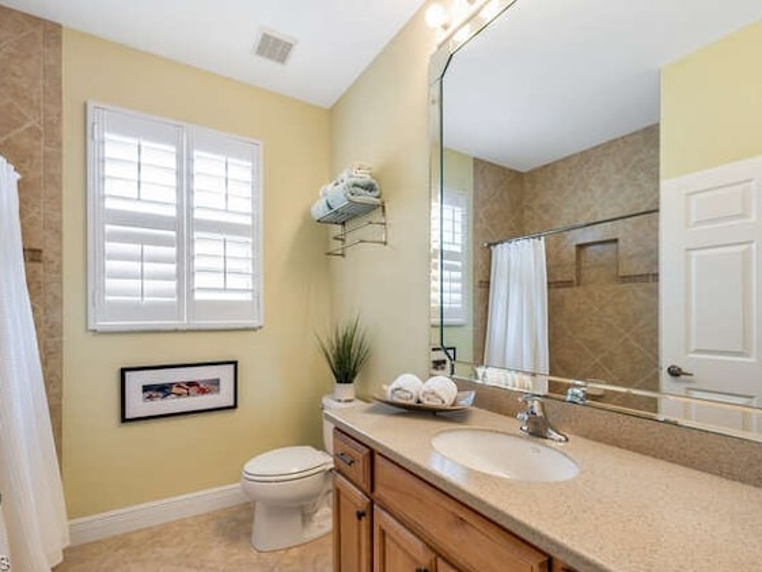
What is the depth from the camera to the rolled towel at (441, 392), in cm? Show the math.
Edges: (419, 392), (458, 392)
Actual size parallel to the image plane: about 14.3 cm
Apparent size = 458 - 419 = 39 px
Focal length: about 370 px
Depth = focal length * actual size / apparent size = 370 * 14.3 / 39 = 135.7 cm
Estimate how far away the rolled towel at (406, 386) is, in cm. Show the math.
Edges: (386, 389), (421, 389)
Actual size parallel to the image plane: about 13.8 cm
Apparent size = 421 - 386 = 35 px
Depth = focal length * actual size / apparent size = 370 * 13.8 / 35 = 145.9 cm
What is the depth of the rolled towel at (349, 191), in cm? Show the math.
Edges: (319, 196), (380, 191)
Actual size parallel to the image plane: about 34.0 cm
Apparent size = sqrt((380 - 319)^2 + (196 - 191)^2) = 61 px
Depth = focal length * actual size / apparent size = 370 * 34.0 / 61 = 206.2 cm
